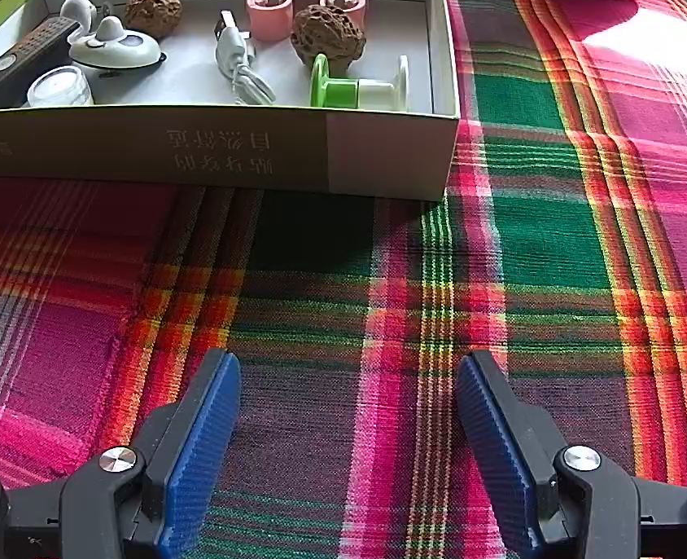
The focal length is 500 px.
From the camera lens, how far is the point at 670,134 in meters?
0.185

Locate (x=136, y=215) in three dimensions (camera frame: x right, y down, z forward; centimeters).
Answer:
(-7.0, -2.1, 15.7)

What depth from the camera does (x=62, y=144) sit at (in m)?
0.149

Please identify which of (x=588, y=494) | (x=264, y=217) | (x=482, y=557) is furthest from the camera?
(x=264, y=217)

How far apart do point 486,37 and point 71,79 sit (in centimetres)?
19.4

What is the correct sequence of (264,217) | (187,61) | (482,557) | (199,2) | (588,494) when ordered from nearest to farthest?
(588,494) → (482,557) → (264,217) → (187,61) → (199,2)

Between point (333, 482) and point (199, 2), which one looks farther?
point (199, 2)

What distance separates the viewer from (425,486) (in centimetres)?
11.2

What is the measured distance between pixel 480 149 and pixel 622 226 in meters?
0.059

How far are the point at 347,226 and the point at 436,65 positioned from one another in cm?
7.9

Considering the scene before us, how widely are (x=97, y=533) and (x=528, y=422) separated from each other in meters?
0.075

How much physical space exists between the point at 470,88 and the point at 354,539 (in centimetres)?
17.6

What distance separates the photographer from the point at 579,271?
0.473 ft

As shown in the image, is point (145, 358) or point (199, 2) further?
point (199, 2)

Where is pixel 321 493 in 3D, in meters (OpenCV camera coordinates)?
(-0.005, 0.051, 0.111)

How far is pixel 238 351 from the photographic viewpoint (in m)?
0.132

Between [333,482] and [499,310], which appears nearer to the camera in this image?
[333,482]

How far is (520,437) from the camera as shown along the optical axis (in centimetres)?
8.2

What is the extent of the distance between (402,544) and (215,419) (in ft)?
0.170

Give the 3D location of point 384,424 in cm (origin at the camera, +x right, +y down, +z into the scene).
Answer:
(1.0, 3.6, 12.1)

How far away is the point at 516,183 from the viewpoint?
0.537 ft

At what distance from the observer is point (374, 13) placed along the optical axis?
0.226 meters

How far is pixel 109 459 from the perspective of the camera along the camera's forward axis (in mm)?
74
